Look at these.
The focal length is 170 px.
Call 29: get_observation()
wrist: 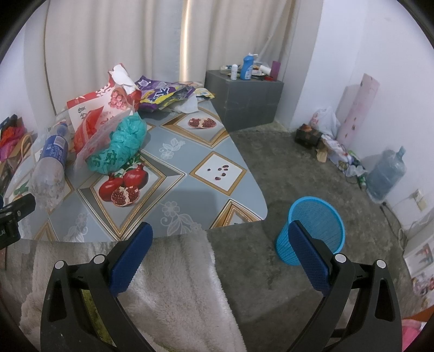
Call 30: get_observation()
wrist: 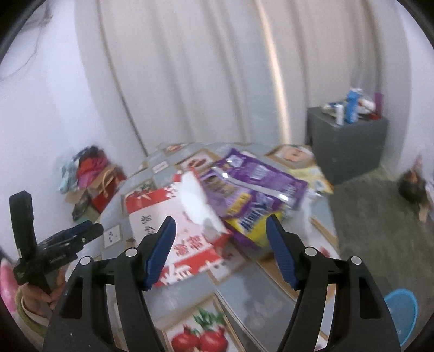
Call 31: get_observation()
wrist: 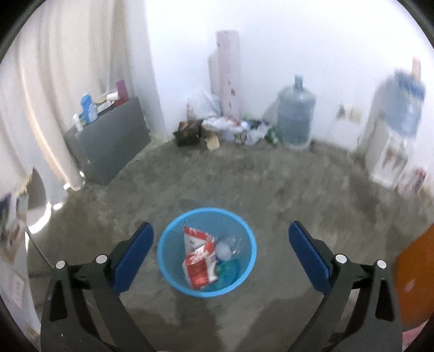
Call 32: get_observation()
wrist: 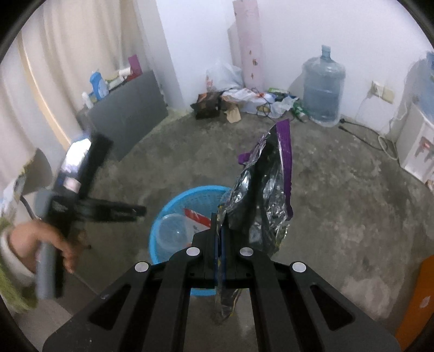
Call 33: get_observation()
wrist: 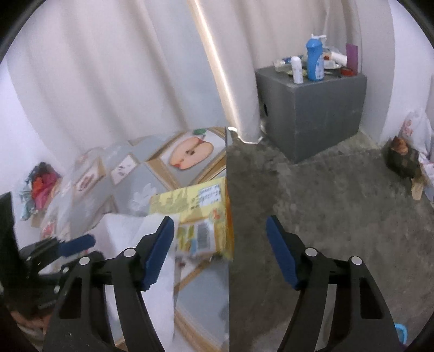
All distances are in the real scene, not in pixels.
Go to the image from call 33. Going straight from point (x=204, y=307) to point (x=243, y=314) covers 43.8 cm.
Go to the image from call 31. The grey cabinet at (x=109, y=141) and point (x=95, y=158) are 13.8 cm apart.
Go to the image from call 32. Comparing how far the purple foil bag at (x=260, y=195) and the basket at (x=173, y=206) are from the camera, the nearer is the purple foil bag.
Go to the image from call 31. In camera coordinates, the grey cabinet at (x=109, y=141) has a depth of 84.4 cm.
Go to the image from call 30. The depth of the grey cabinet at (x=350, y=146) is 71.0 cm.
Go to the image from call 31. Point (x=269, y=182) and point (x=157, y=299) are 69.5 cm apart.
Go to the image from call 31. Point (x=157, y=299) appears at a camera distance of 42.9 cm.
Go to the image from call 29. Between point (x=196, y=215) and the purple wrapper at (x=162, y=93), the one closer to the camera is point (x=196, y=215).
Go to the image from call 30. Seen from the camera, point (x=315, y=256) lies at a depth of 6.6 cm.
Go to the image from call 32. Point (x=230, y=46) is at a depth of 103.3 cm.
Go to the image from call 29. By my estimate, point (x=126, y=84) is 22.8 cm from the camera.
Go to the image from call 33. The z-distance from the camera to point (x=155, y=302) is 10.7 cm.
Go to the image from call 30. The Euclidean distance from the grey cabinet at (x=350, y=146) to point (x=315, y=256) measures 94.9 cm.
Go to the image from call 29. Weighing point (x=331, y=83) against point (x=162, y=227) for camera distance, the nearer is point (x=162, y=227).
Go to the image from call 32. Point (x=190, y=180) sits 69.4 cm from the camera.
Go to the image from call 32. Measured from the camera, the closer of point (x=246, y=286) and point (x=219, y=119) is point (x=246, y=286).
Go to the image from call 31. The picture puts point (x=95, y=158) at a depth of 77.8 cm.
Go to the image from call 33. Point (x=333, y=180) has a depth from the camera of 62.5 cm.
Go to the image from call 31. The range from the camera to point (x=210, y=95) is 118.6 cm.
